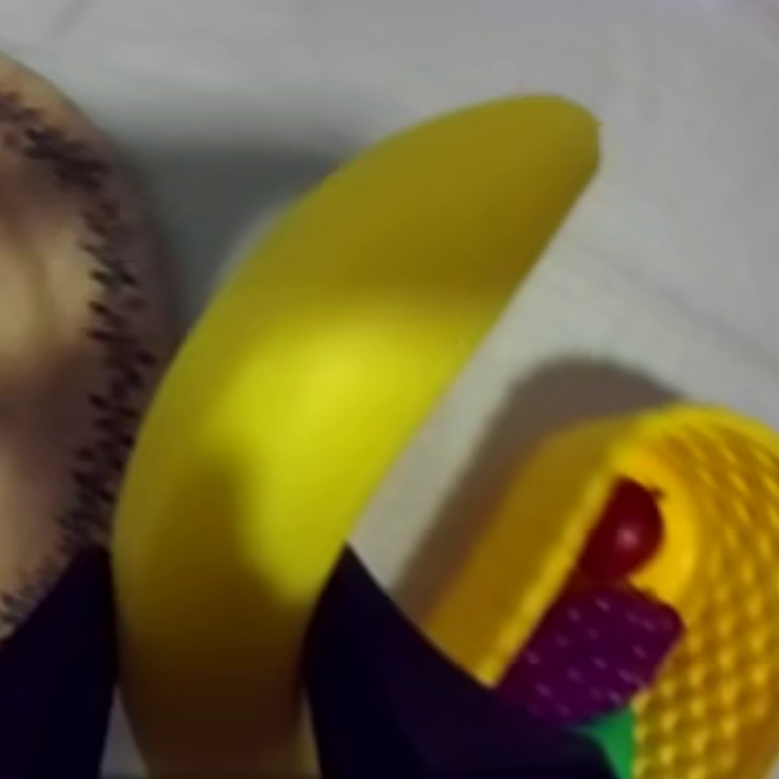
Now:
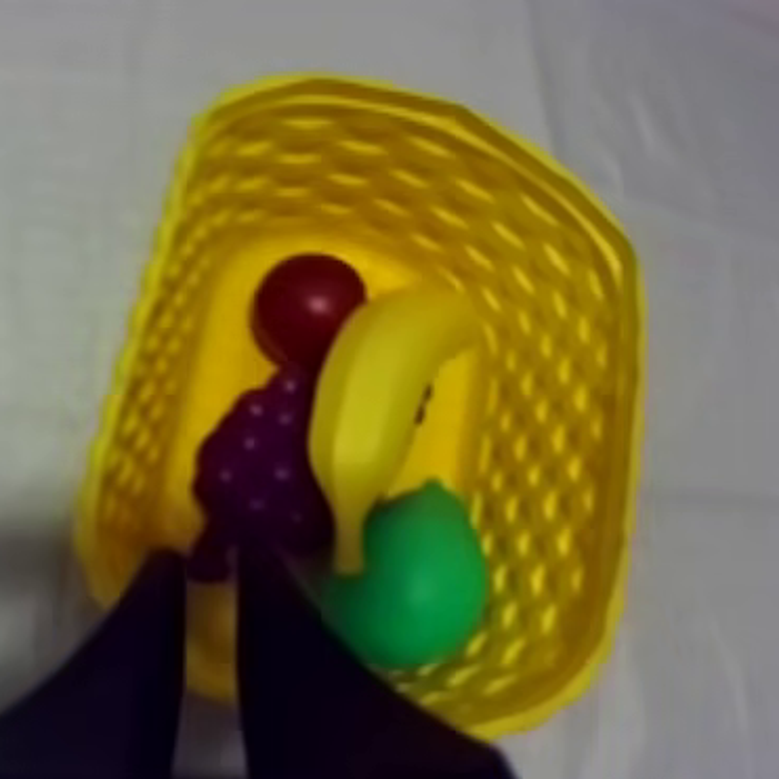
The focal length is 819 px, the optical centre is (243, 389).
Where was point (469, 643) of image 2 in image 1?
out of view
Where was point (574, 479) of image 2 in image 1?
[730, 736]
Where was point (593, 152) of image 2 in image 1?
out of view
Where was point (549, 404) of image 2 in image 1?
[737, 659]
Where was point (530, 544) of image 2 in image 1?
[676, 762]
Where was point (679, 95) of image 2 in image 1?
out of view
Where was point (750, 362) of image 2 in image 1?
out of view
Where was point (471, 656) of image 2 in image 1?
out of view
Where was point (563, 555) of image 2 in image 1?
out of view
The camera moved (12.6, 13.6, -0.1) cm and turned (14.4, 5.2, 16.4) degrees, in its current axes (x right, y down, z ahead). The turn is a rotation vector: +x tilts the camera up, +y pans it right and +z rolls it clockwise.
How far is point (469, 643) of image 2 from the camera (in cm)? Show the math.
Same point in image 1: out of view, so can't triangulate
Depth by eye ~ 28.7 cm
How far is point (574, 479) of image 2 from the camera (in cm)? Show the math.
Same point in image 1: (730, 736)
Lens distortion: too large to triangulate
Depth by eye ~ 29.0 cm
